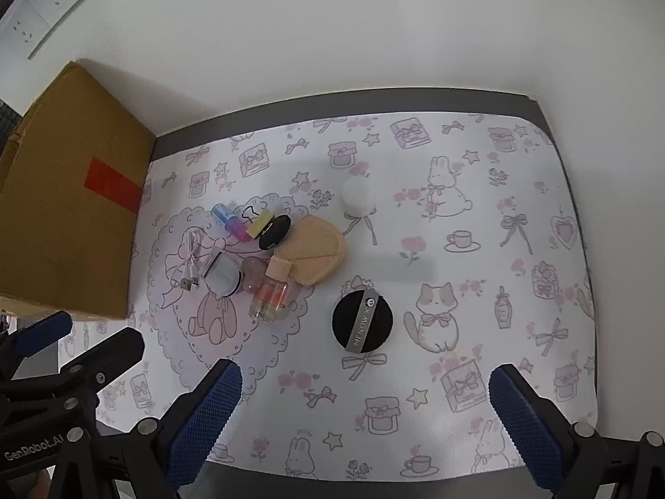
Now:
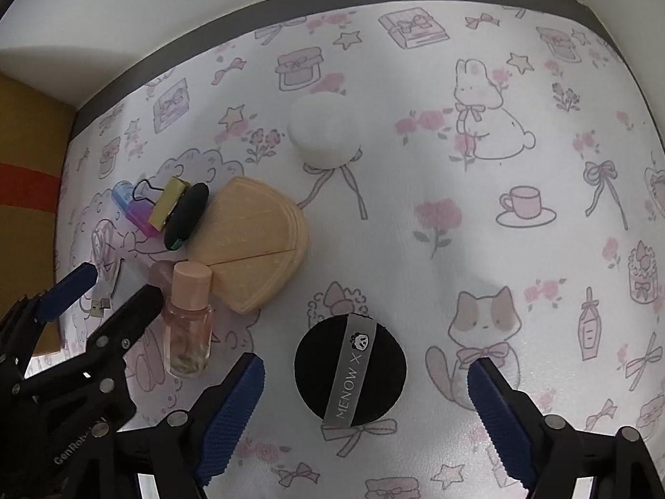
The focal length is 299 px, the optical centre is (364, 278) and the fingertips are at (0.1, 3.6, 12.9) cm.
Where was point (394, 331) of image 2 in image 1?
[387, 301]
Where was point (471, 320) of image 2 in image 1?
[429, 299]
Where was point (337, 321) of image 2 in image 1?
[358, 293]
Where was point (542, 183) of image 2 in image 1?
[473, 228]
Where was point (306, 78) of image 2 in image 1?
[346, 162]
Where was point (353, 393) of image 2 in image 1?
[364, 331]
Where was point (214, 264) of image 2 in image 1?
[293, 259]
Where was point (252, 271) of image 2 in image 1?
[316, 264]
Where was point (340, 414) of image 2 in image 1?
[356, 343]
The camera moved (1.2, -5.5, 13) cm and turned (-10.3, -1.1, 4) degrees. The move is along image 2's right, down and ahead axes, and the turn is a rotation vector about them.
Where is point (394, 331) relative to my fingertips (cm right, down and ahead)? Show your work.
In image 1: (387, 301)
Lens distortion: small
Corrected for the turn = (387, 301) rotated by (10.3, 1.1, -4) degrees = (393, 245)
Parallax in y = 245 - 331 = -86 px
Pixels from centre = 245 - 278 = -33 px
Depth = (focal length * move down - pixels from centre * move ahead) / parallax = (299 * (-5.5) - (-33) * 13) / (-86) = (-1644.5 - (-429)) / (-86) = -1215.5 / (-86) = 14.1 cm
Right of the camera = (x - centre x) * depth / focal length = (394 - 364) * 14.1 / 299 = 1.4 cm
Down from the camera = (y - centre y) * depth / focal length = (331 - 278) * 14.1 / 299 = 2.5 cm
Offset = (right, down, depth) - fingertips = (1.4, 2.5, 14.1) - (0.1, 3.6, 12.9) = (1.3, -1.1, 1.2) cm
Is that point where the fingertips would close? maybe
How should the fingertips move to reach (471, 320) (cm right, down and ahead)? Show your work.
In image 1: (429, 299)
Lens distortion: small
Corrected for the turn = (429, 299) rotated by (10.3, 1.1, -4) degrees = (435, 240)
Parallax in y = 240 - 320 = -80 px
Pixels from centre = 240 - 278 = -38 px
Depth = (focal length * move down - pixels from centre * move ahead) / parallax = (299 * (-5.5) - (-38) * 13) / (-80) = (-1644.5 - (-494)) / (-80) = -1150.5 / (-80) = 14.4 cm
Right of the camera ~ 5.4 cm
Down from the camera ~ 2.1 cm
Offset = (right, down, depth) - fingertips = (5.4, 2.1, 14.4) - (0.1, 3.6, 12.9) = (5.3, -1.5, 1.5) cm
Is that point where the fingertips would close? no
